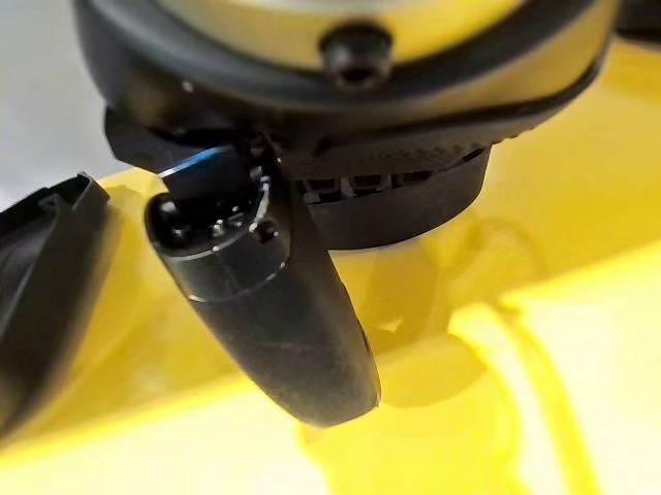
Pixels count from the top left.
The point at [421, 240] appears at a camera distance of 16 centimetres.
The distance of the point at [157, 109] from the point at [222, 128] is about 1 centimetre.
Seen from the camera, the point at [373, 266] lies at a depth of 16 centimetres.
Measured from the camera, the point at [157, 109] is 5 centimetres away.
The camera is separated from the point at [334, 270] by 7 centimetres.
